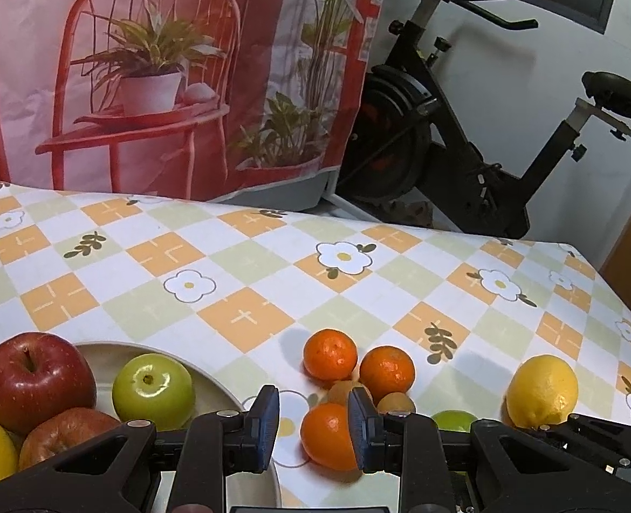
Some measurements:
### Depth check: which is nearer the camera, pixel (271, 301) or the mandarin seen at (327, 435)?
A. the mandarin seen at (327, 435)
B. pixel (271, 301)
A

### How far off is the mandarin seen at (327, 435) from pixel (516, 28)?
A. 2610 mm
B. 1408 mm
B

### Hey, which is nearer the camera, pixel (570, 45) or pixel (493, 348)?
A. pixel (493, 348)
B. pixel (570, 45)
A

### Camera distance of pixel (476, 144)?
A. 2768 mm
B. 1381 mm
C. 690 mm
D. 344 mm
B

